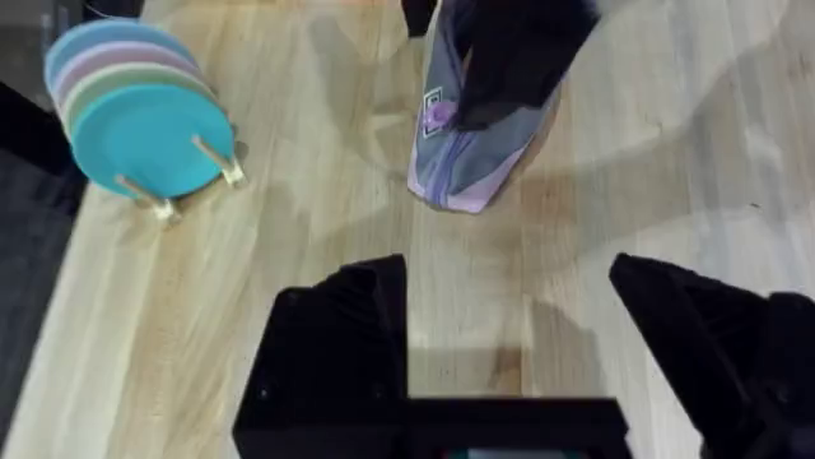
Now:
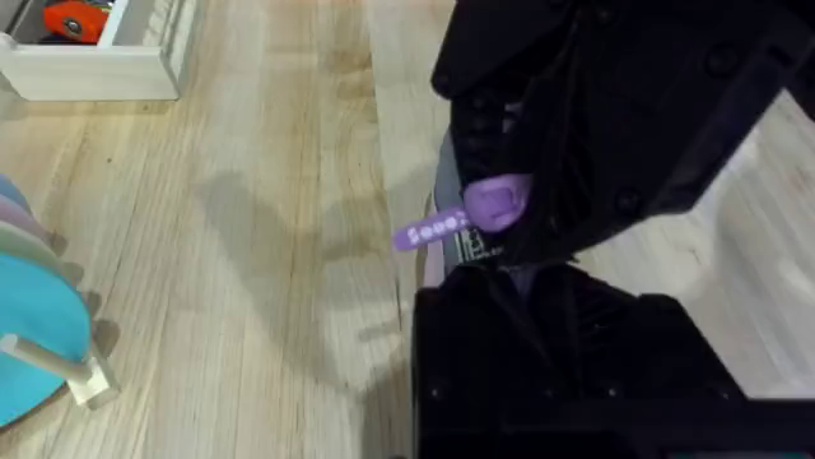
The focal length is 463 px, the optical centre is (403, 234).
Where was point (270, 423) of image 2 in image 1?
[329, 207]
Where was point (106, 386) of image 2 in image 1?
[242, 176]
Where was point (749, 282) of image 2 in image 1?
[699, 151]
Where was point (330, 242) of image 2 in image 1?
[378, 101]
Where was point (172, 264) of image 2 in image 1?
[278, 110]
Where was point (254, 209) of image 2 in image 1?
[330, 76]
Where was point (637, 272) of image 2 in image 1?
[603, 137]
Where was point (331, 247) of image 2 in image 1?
[378, 105]
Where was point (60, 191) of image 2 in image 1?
[213, 59]
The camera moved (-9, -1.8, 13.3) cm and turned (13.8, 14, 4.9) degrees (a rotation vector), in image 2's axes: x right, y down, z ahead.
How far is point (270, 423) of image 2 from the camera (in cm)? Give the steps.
In image 1: (329, 207)
Lens distortion: small
Corrected for the turn = (329, 207) rotated by (-13.8, -14, -4.9) degrees = (206, 334)
Parallax in y = 334 - 423 = -89 px
Pixels from centre = 334 - 234 = 100 px
Depth = (focal length * move down - pixels from centre * move ahead) / parallax = (463 * (-1.8) - 100 * 13.3) / (-89) = (-833.4 - 1330) / (-89) = -2163.4 / (-89) = 24.3 cm
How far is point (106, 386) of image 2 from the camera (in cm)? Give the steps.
In image 1: (242, 176)
Lens distortion: small
Corrected for the turn = (242, 176) rotated by (-13.8, -14, -4.9) degrees = (99, 309)
Parallax in y = 309 - 386 = -77 px
Pixels from centre = 309 - 234 = 75 px
Depth = (focal length * move down - pixels from centre * move ahead) / parallax = (463 * (-1.8) - 75 * 13.3) / (-77) = (-833.4 - 997.5) / (-77) = -1830.9 / (-77) = 23.8 cm
